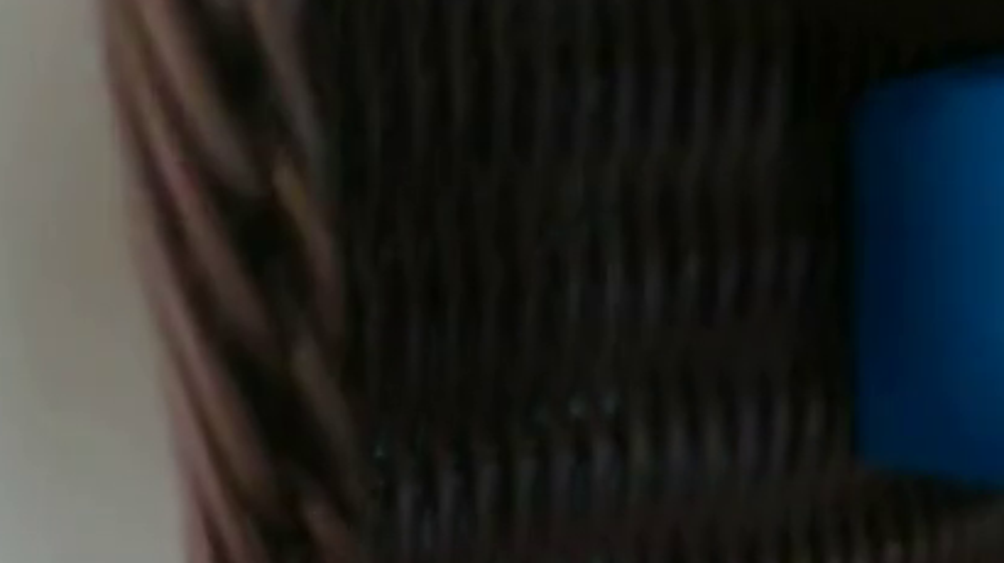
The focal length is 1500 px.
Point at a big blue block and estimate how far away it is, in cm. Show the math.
Pixel: (956, 277)
Endpoints: (953, 72), (953, 478)
Apparent span = 478 - 72 = 406 px
Physical span ~ 5.1 cm
Distance = focal length * physical span / apparent span = 1500 * 5.1 / 406 = 18.8 cm
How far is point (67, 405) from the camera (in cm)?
17.9
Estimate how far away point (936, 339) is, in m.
0.192
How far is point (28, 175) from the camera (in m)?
0.172
